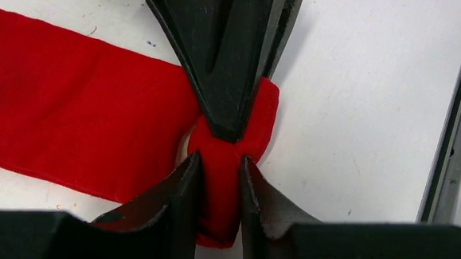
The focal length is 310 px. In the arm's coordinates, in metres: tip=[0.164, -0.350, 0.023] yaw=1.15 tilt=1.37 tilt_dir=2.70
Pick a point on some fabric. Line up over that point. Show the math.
Fabric: pixel (83, 114)
Where the gripper would land: (221, 161)
Error right in the picture ≈ -0.073 m
Error up in the picture ≈ 0.026 m
Picture right, in the arm's axes = (cos(yaw), sin(yaw)) = (cos(1.15), sin(1.15)) = (0.408, 0.913)
Picture up, in the arm's axes = (-sin(yaw), cos(yaw)) = (-0.913, 0.408)
Move = error right × picture right + error up × picture up = -0.073 × (0.408, 0.913) + 0.026 × (-0.913, 0.408) = (-0.054, -0.056) m
Goal = tip + move = (0.164, -0.350) + (-0.054, -0.056) = (0.110, -0.406) m
Distance to move = √((-0.054)² + (-0.056)²) = 0.078 m
Lined up to begin with (within 0.02 m)? 0.078 ≥ 0.02, so no
